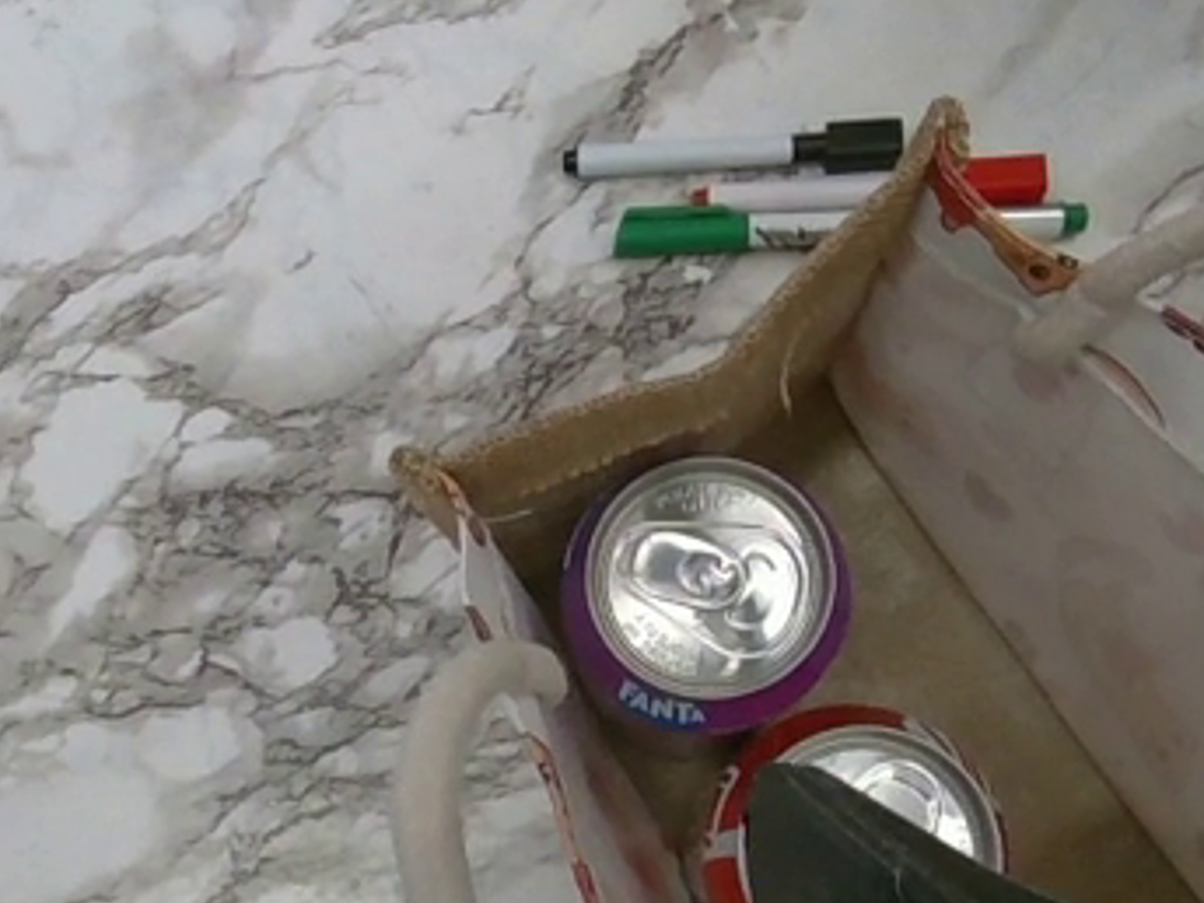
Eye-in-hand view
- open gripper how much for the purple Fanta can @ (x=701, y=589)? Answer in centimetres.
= 6.1
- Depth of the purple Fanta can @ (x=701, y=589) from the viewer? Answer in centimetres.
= 30.1
